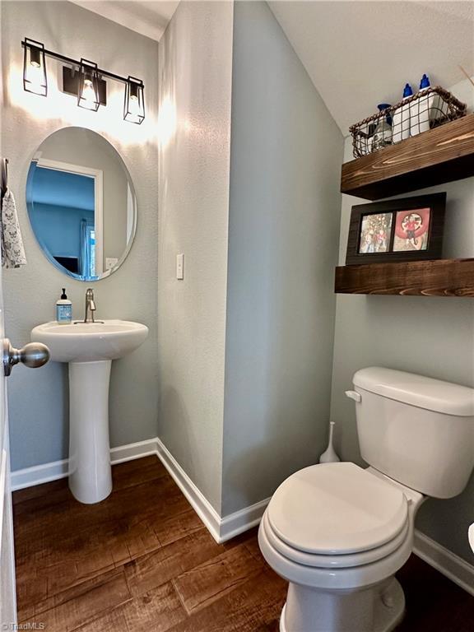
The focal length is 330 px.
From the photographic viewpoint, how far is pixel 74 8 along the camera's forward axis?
63.2 inches

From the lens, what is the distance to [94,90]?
5.37 feet

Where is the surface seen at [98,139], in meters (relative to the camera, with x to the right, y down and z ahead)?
(-0.74, -0.94, 1.73)

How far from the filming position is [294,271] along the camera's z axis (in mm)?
1463

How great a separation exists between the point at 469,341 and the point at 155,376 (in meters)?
1.63

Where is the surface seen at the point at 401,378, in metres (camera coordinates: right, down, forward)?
(0.63, 0.24, 1.24)

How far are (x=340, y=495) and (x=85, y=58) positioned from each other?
7.44 feet

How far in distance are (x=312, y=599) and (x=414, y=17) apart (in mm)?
1891

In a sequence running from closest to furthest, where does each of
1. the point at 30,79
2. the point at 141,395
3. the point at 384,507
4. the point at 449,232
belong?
the point at 384,507 → the point at 449,232 → the point at 30,79 → the point at 141,395

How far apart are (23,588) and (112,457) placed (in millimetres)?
787

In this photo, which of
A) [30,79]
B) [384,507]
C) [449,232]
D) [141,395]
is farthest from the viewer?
[141,395]

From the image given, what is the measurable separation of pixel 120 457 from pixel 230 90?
6.47ft

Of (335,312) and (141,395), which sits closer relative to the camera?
(335,312)

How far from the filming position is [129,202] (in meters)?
1.86

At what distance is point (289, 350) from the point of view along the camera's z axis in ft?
4.92

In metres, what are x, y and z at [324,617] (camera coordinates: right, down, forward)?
(0.26, 0.90, 0.97)

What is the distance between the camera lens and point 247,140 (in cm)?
126

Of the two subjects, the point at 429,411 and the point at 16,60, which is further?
the point at 16,60

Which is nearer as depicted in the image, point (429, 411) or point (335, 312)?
point (429, 411)

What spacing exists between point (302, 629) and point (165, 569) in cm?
55

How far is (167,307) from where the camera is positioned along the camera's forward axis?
1.86m

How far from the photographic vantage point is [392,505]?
99 centimetres

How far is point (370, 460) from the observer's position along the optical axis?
1.27 meters
